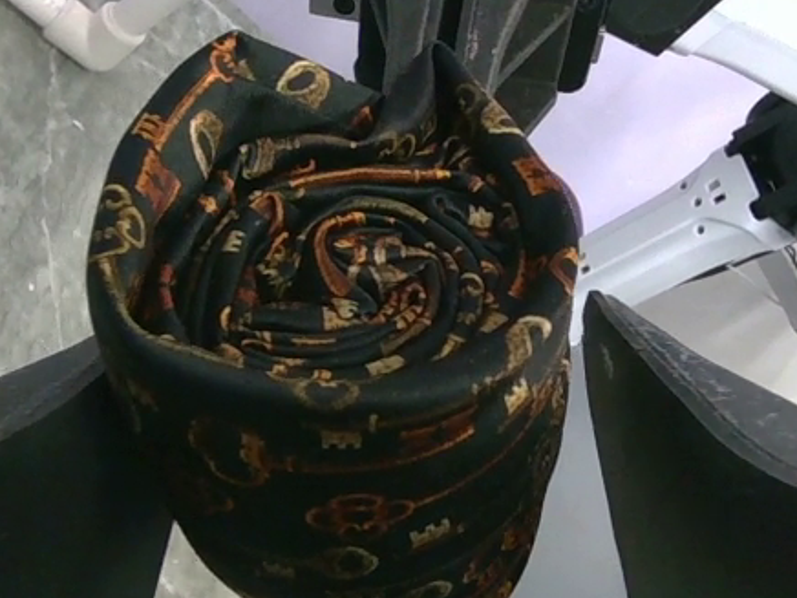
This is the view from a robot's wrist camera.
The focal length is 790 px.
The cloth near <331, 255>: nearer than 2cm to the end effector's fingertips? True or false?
false
